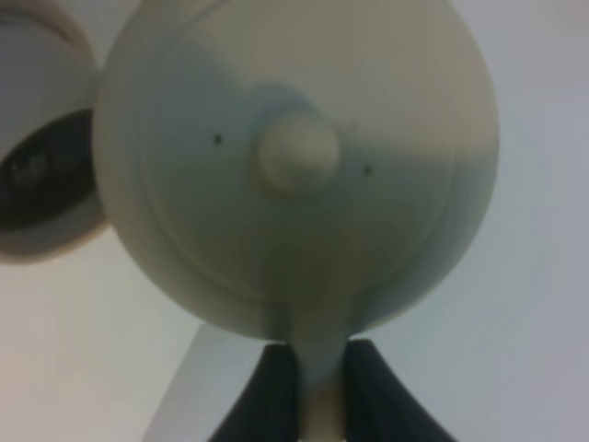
- Which of the point at x=369, y=68 and the point at x=455, y=326 is at the greater distance from the camera? Answer in a sentence.
- That's the point at x=455, y=326.
- Less than 70 cm between the lens and the point at x=392, y=328?
- yes
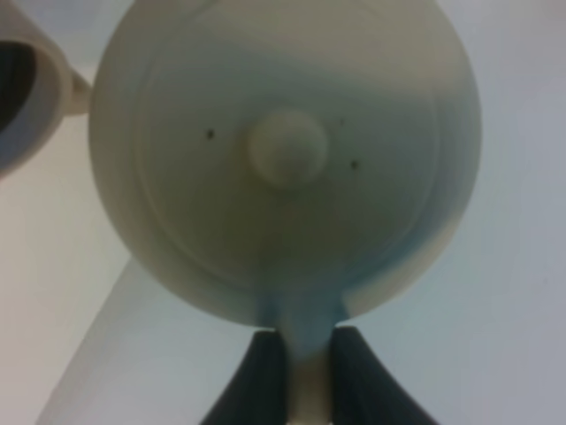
- Which of the point at x=493, y=130 and the point at x=209, y=387 is at the greater distance from the camera? Answer in a sentence.
- That's the point at x=209, y=387.
- Less than 20 cm between the lens and the point at x=525, y=397?
- no
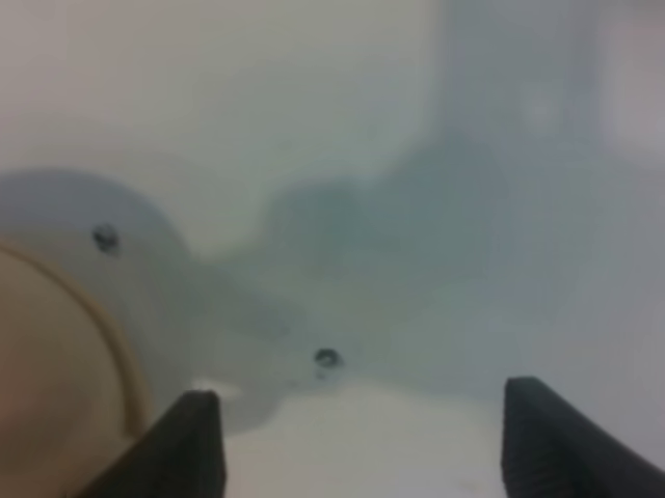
- Less than 10 cm between the lens and the point at x=138, y=287?
- no
